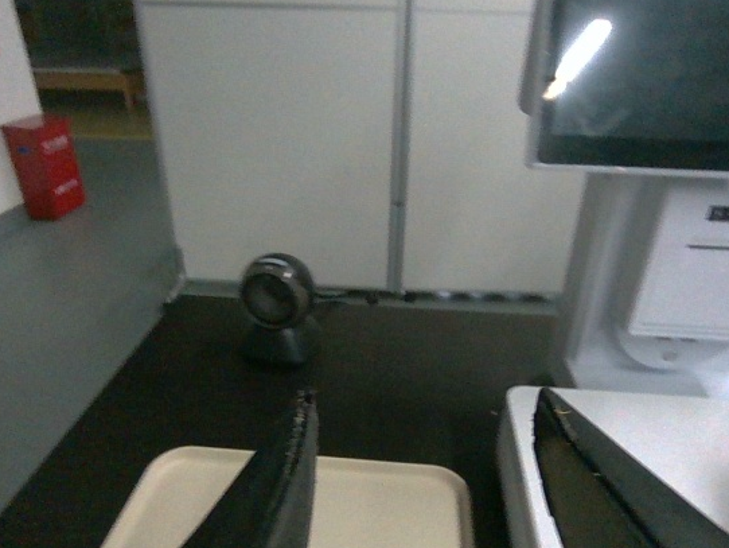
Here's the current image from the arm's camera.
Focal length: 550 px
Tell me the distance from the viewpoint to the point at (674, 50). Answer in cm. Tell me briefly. Along the camera's viewing axis, the point at (674, 50) is 40.0 cm out.
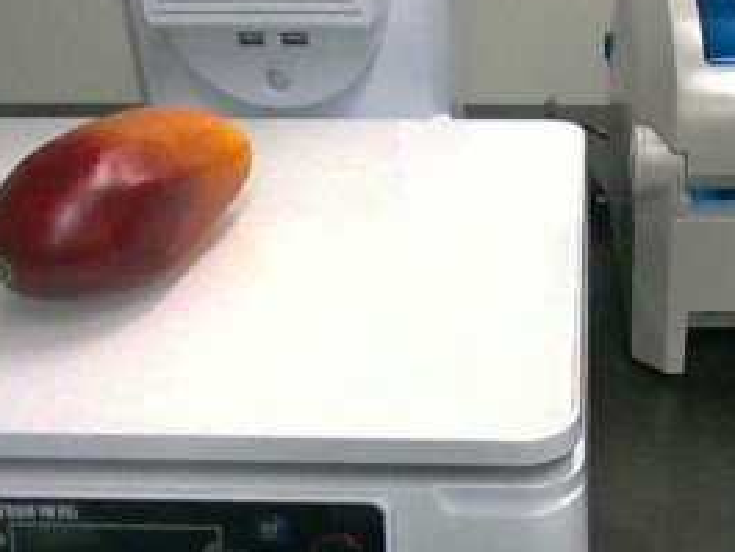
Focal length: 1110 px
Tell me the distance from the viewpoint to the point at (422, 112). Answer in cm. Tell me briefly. Along the camera's viewing axis, the point at (422, 112) is 67.9 cm out.
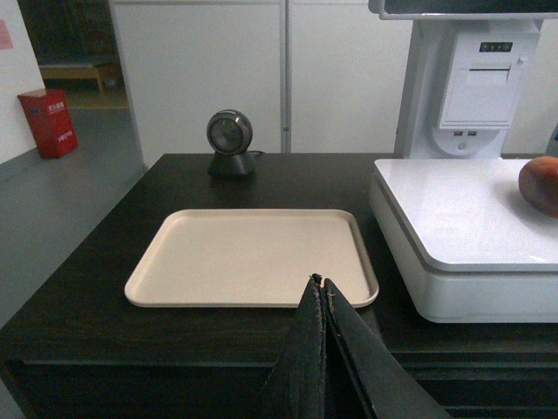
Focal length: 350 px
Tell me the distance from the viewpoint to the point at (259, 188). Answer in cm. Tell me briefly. Along the camera's viewing axis, the point at (259, 188) is 69.2 cm out.
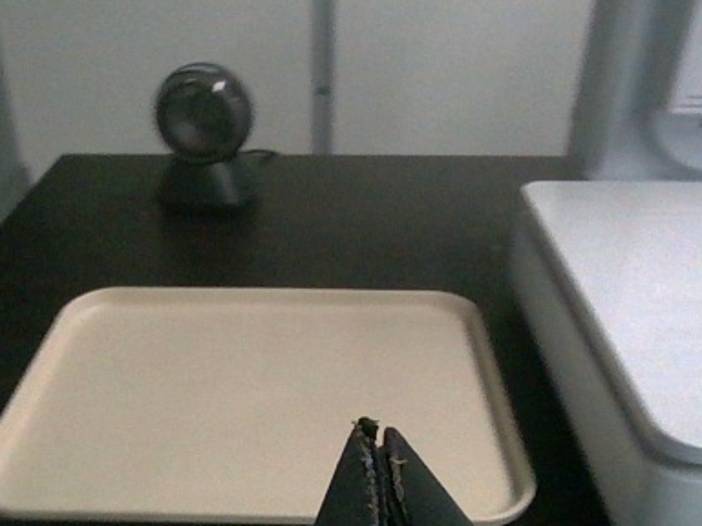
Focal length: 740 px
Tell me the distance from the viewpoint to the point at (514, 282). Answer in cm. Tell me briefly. Along the camera's viewing axis, the point at (514, 282) is 56.1 cm out.
